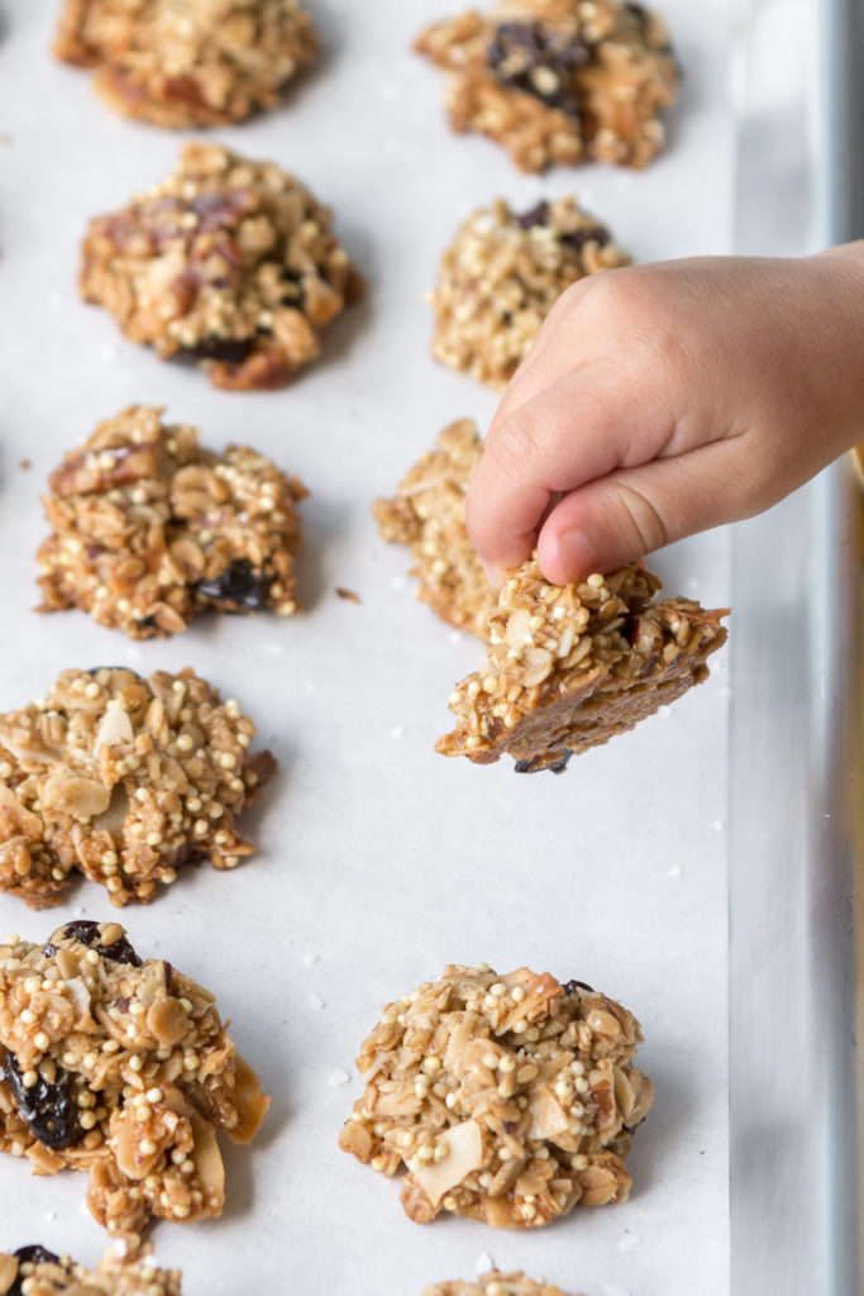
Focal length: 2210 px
Before I do anything, I need to know how wide the granola cookie at (500, 1096) is. I need it in m. Just the number.
=> 0.060
